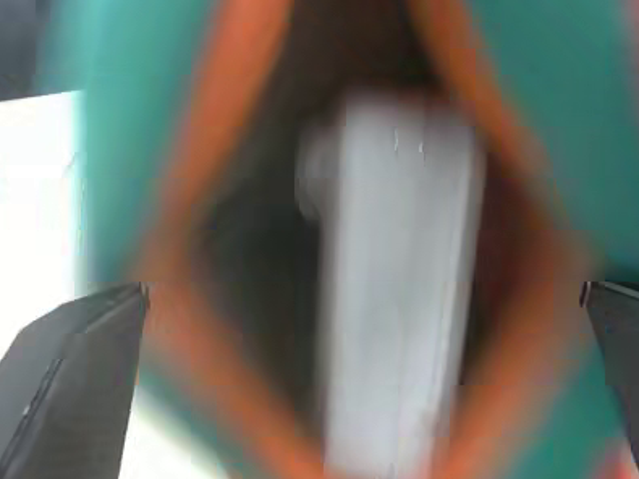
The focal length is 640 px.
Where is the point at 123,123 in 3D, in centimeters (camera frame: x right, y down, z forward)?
(-2.6, -1.5, 8.4)

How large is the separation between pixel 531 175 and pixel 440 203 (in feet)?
0.055

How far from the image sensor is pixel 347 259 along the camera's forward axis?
108mm

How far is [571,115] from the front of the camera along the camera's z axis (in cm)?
8.1

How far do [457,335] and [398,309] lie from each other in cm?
1.1

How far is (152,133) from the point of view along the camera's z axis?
0.085 meters

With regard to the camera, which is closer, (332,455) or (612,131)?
(612,131)

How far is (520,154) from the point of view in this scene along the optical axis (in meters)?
0.088

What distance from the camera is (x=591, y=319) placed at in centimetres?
9.3

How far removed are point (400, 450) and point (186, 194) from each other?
5.9 centimetres

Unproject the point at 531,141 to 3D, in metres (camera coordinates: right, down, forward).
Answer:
(0.028, -0.013, 0.085)

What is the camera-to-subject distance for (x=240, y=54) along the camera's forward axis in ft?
0.271

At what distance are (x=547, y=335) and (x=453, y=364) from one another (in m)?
0.017

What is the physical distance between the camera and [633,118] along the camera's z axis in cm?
7.9

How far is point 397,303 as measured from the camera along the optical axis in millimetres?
108

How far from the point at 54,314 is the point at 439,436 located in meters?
0.068

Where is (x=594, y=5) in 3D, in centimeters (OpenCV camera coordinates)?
(3.1, -2.7, 7.4)

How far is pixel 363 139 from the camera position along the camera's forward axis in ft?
0.322

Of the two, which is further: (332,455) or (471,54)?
(332,455)

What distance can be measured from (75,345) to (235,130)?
37 millimetres
